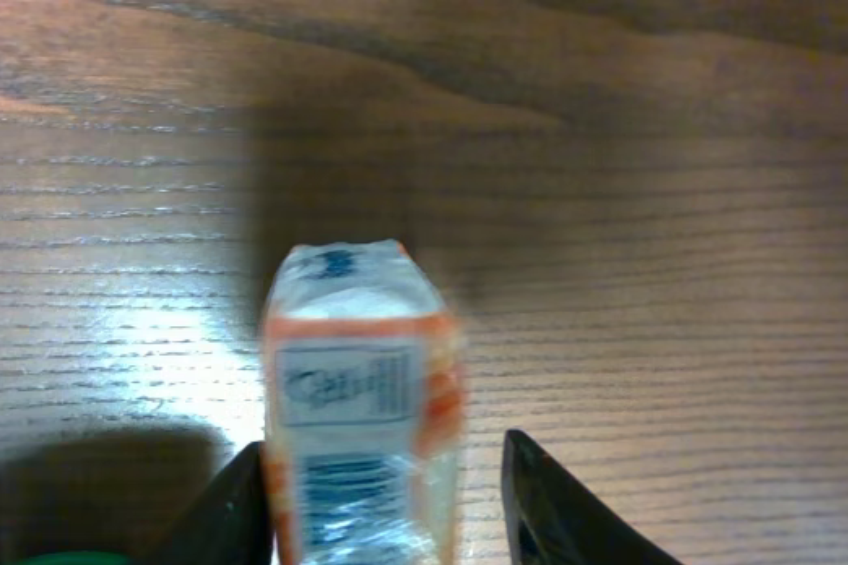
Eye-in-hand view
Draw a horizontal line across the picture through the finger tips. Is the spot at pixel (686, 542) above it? No.
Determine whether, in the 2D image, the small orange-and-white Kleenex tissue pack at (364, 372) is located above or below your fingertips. Above.
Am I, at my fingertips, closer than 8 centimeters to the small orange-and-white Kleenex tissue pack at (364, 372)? Yes.
